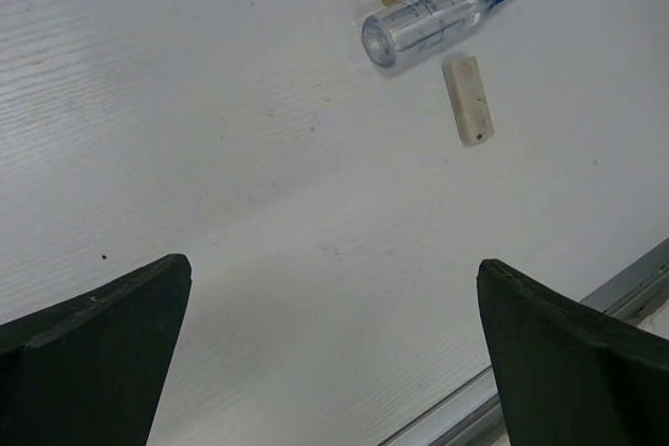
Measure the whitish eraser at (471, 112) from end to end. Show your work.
Physical size ≈ 5.4 cm
Edges: (458, 60), (479, 143)
Size in pixels = √((479 − 458)² + (143 − 60)²) = 86 px
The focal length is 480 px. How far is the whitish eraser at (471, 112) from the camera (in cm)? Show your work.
Depth = focal length × physical size / size in pixels = 480 × 5.4 / 86 = 30.1 cm
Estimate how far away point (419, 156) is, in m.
0.302
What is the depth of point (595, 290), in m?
0.372
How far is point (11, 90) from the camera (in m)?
0.213
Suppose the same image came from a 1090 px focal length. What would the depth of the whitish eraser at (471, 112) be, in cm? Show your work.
Depth = focal length × physical size / size in pixels = 1090 × 5.4 / 86 = 68.4 cm
